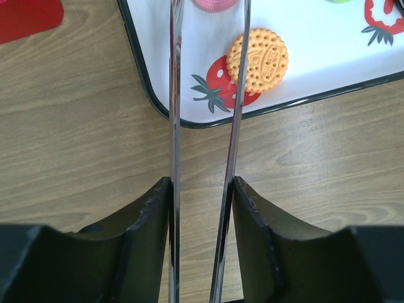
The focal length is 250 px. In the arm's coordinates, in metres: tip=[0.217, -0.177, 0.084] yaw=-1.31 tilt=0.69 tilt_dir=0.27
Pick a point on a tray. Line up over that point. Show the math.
Tray: pixel (303, 70)
Where the gripper would land: (203, 156)
Gap right in the image: about 0.084 m
Gap up in the image: about 0.073 m
Image right, in the arm's axes = (cos(yaw), sin(yaw)) = (cos(-1.31), sin(-1.31)) = (0.258, -0.966)
Image up, in the arm's axes = (-sin(yaw), cos(yaw)) = (0.966, 0.258)
Move = gap right * image right + gap up * image up = 0.084 * (0.258, -0.966) + 0.073 * (0.966, 0.258) = (0.092, -0.062) m
Target = tip + move = (0.217, -0.177) + (0.092, -0.062) = (0.309, -0.239) m
Length of the move = sqrt(0.092^2 + (-0.062)^2) = 0.111 m
Lined up to begin with (within 0.02 m)? 0.111 >= 0.02, so no
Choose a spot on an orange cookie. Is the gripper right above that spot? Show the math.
Orange cookie: pixel (258, 60)
Where the gripper would land: (203, 156)
Gap right in the image: about 0.044 m
Gap up in the image: about 0.079 m
Image right, in the arm's axes = (cos(yaw), sin(yaw)) = (cos(-1.31), sin(-1.31)) = (0.258, -0.966)
Image up, in the arm's axes = (-sin(yaw), cos(yaw)) = (0.966, 0.258)
Move = gap right * image right + gap up * image up = 0.044 * (0.258, -0.966) + 0.079 * (0.966, 0.258) = (0.088, -0.022) m
Target = tip + move = (0.217, -0.177) + (0.088, -0.022) = (0.305, -0.199) m
Length of the move = sqrt(0.088^2 + (-0.022)^2) = 0.091 m
Lined up (within 0.02 m)? 0.091 >= 0.02, so no
